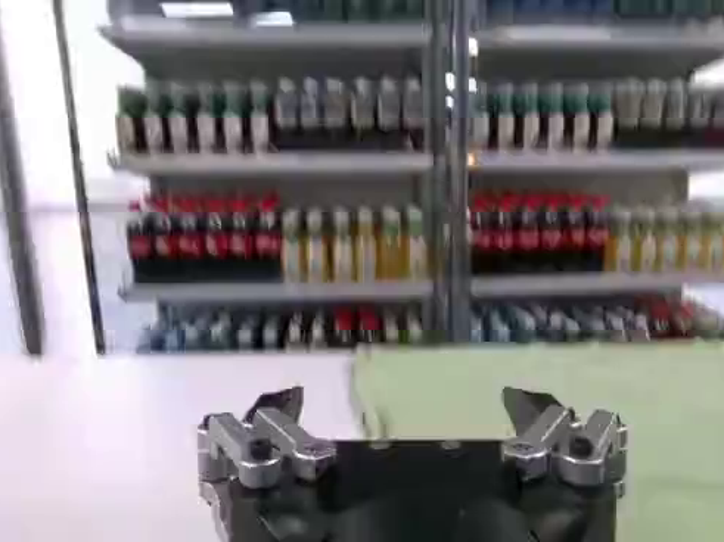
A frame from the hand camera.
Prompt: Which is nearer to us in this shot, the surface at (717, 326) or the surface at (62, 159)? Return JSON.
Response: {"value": "surface at (717, 326)"}

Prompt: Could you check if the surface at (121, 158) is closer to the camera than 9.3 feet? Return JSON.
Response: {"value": true}

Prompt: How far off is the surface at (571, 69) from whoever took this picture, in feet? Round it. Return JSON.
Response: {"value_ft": 5}

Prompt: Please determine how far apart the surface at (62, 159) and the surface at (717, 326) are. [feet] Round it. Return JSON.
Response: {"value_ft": 8}

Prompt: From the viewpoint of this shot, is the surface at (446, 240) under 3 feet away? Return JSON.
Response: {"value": false}

